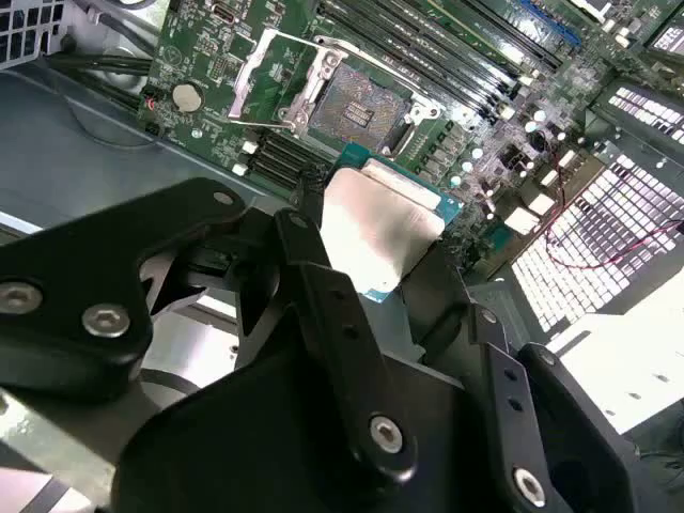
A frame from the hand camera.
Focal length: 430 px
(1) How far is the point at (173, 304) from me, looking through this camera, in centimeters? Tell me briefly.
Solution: The point at (173, 304) has a depth from the camera of 10.0 cm.
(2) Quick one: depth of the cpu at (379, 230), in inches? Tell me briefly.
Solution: The estimated depth of the cpu at (379, 230) from the camera is 5.8 in.
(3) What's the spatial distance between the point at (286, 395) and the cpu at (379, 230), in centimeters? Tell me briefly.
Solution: The 3D distance between the point at (286, 395) and the cpu at (379, 230) comes to 8.8 cm.
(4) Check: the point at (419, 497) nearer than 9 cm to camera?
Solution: yes
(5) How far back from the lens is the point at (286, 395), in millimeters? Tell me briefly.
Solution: The point at (286, 395) has a depth from the camera of 68 mm.
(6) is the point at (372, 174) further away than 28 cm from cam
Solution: no
